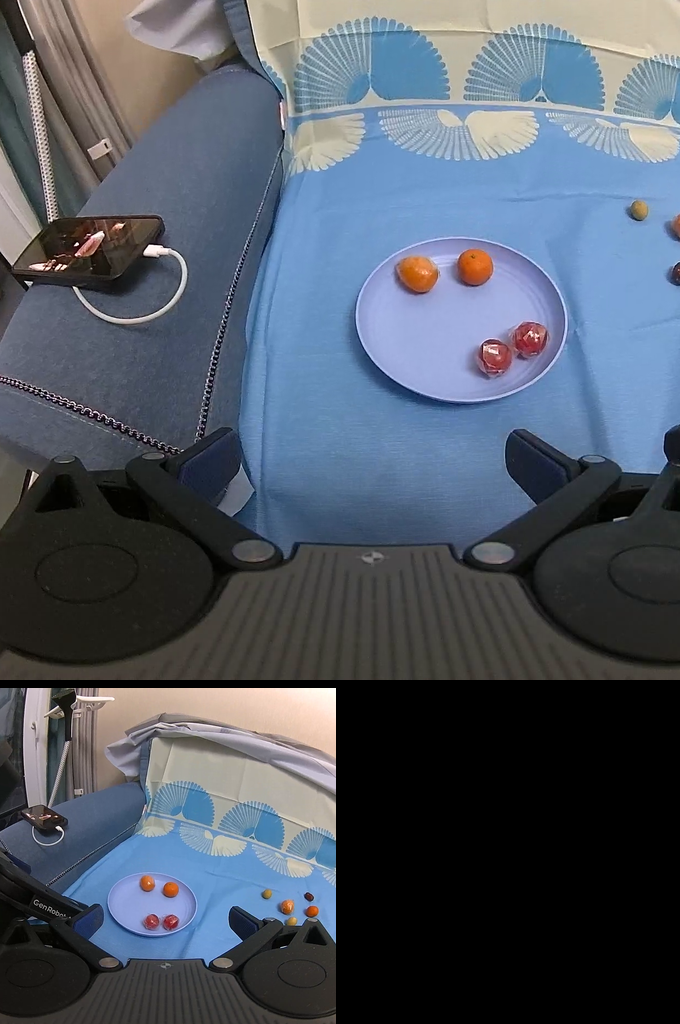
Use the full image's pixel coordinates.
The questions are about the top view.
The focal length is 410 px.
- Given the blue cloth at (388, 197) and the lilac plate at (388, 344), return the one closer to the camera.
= lilac plate
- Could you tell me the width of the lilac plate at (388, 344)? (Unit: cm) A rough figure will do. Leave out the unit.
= 20
